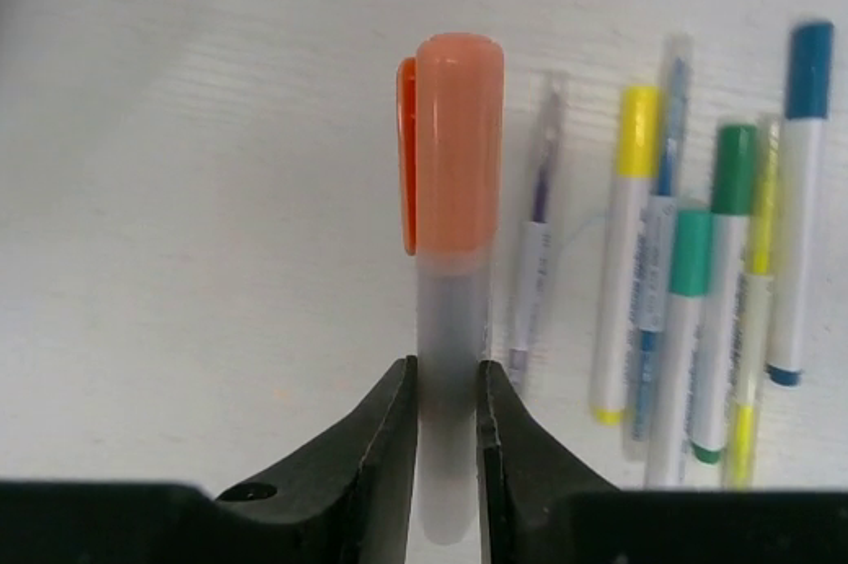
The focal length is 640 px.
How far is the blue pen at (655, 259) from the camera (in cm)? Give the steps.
Actual span: about 15.6 cm
Endpoints: (635, 458), (679, 37)
Apparent span = sqrt((679 - 635)^2 + (458 - 37)^2) = 423 px
Depth = focal length * actual span / apparent span = 640 * 15.6 / 423 = 23.6 cm
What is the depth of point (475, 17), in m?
0.225
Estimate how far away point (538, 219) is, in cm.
23.5
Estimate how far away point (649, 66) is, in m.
0.220
